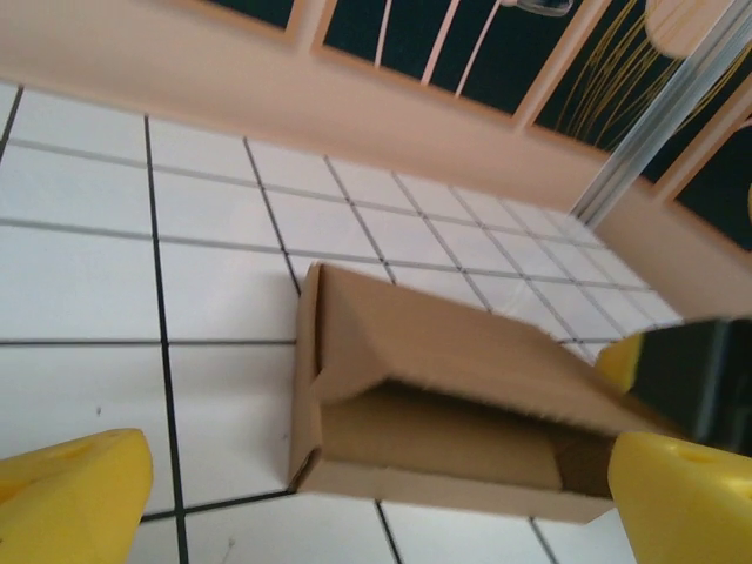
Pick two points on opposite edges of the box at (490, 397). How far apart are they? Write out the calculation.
Physical size ≈ 19.4 cm
Endpoints: (295, 375), (658, 417)
Size in the image = √((658 - 295)² + (417 - 375)²) = 365 px
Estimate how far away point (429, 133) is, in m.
0.638
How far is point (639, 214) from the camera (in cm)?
79.7
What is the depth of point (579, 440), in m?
0.328
